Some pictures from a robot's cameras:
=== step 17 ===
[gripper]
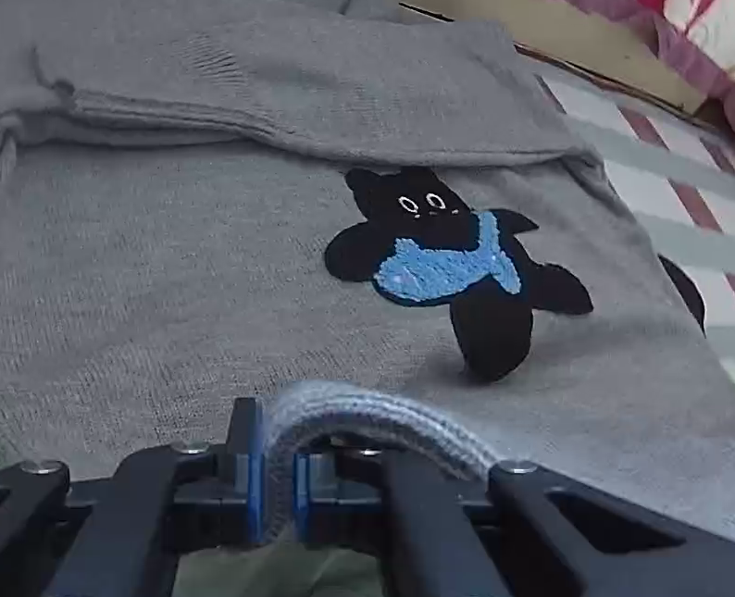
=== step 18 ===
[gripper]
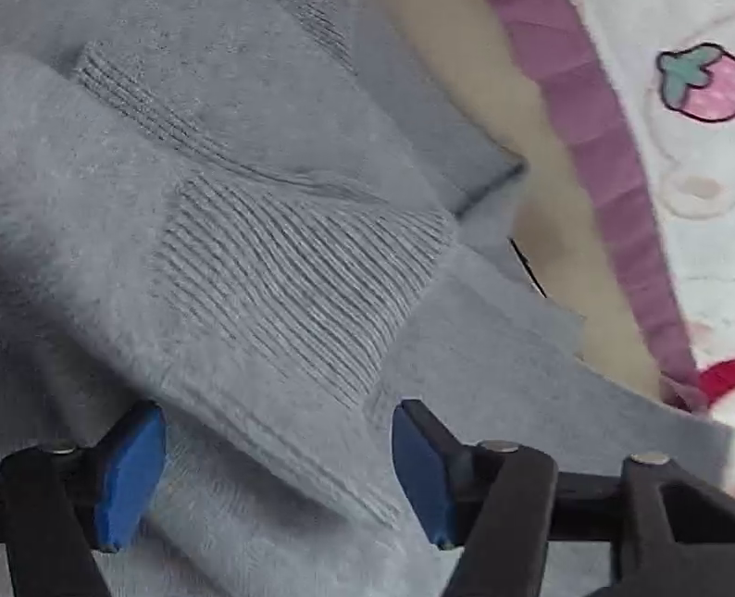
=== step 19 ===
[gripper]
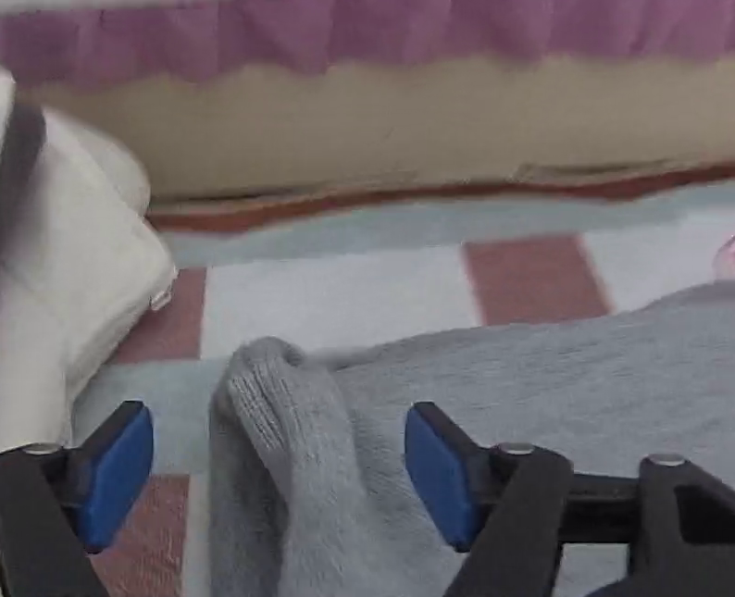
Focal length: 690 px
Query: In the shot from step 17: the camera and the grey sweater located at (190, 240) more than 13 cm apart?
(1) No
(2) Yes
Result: 2
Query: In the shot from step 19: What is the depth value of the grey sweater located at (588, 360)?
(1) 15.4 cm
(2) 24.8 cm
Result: 2
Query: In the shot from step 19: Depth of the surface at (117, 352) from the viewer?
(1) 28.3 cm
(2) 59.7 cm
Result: 1
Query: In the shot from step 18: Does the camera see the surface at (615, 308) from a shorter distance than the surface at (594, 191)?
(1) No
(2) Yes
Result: 1
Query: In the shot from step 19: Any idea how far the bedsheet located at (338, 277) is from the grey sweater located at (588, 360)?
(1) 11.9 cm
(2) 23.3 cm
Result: 1
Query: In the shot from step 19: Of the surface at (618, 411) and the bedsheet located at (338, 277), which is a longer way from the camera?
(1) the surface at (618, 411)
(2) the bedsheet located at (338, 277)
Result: 2
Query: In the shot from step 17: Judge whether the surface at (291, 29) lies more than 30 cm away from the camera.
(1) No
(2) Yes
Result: 2
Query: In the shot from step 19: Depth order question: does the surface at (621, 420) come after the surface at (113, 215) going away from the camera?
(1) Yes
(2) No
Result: 2
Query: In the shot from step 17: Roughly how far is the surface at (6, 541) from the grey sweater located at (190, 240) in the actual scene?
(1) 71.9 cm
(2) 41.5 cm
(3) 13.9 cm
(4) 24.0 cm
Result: 4
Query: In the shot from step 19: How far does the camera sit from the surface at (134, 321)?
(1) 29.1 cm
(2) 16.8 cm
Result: 1
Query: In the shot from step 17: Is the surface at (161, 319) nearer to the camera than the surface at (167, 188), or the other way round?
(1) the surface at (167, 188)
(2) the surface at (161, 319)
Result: 2
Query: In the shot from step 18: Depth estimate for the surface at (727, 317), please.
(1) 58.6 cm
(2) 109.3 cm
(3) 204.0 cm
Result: 1
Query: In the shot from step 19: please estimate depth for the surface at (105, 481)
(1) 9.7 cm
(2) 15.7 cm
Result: 1
